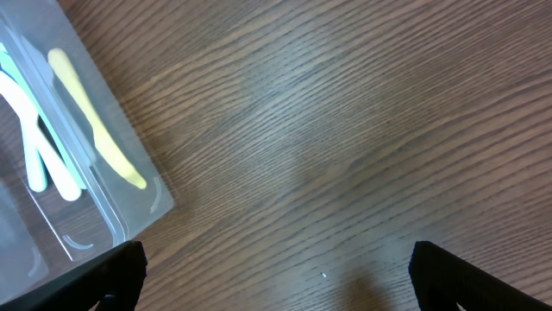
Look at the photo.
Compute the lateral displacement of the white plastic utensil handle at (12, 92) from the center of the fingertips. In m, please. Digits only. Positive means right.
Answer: -0.290
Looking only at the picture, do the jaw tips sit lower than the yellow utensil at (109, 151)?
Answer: yes
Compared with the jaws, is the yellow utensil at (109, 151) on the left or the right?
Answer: left
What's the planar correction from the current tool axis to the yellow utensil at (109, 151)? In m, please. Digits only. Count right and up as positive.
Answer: -0.173, -0.047
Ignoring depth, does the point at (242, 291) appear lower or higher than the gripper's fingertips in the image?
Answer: lower
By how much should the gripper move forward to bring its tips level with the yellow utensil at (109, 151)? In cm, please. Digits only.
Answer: 19.4
